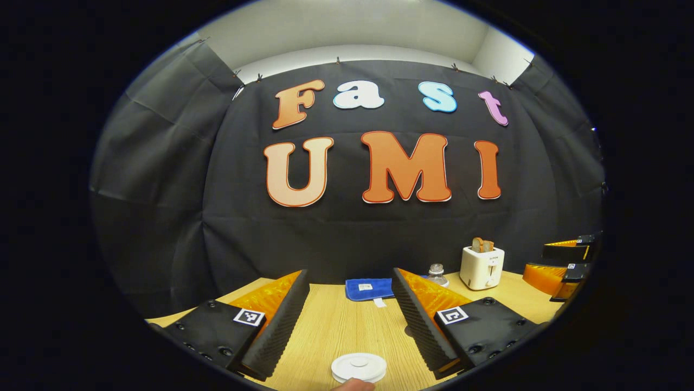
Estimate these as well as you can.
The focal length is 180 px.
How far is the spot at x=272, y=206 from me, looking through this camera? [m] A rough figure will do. Roughly 0.68 m
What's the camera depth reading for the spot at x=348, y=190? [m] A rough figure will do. Roughly 0.67 m
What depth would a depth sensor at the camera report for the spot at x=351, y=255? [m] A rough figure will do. Roughly 0.66 m
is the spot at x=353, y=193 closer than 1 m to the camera Yes
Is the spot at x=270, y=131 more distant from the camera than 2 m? No
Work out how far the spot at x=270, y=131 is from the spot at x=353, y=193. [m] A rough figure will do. Roughly 0.52 m
